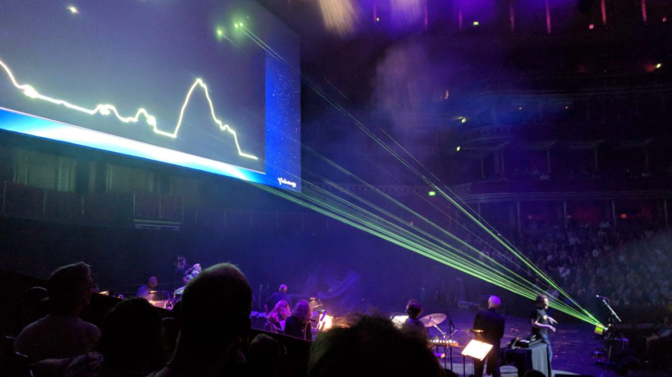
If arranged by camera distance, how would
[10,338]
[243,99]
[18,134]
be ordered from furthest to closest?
[243,99] → [18,134] → [10,338]

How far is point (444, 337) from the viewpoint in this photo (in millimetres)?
7326

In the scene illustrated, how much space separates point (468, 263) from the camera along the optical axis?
783 inches

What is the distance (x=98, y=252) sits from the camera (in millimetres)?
10160

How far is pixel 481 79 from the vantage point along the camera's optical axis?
81.7 ft

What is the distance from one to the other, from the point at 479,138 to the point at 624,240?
28.8 feet

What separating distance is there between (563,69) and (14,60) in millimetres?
28792

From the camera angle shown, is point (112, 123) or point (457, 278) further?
point (457, 278)

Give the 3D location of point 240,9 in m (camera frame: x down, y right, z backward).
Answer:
(-3.95, -2.11, -9.00)

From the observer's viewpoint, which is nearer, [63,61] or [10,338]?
[10,338]

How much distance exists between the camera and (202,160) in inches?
302

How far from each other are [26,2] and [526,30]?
89.6 feet

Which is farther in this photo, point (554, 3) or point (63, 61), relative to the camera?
point (554, 3)

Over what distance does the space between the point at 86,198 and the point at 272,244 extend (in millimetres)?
7521

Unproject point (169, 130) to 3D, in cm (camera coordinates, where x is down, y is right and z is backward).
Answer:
(-101, -289, -711)

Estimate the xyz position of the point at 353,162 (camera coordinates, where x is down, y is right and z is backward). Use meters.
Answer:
(-1.51, 1.02, -23.78)

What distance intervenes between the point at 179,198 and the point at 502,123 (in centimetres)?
1896

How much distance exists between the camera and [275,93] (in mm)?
10045

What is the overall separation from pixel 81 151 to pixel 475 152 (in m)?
22.9

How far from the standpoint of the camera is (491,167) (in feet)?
83.1

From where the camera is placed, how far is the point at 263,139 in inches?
369

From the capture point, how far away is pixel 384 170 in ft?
80.9

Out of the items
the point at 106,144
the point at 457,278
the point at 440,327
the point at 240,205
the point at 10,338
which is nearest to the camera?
the point at 10,338
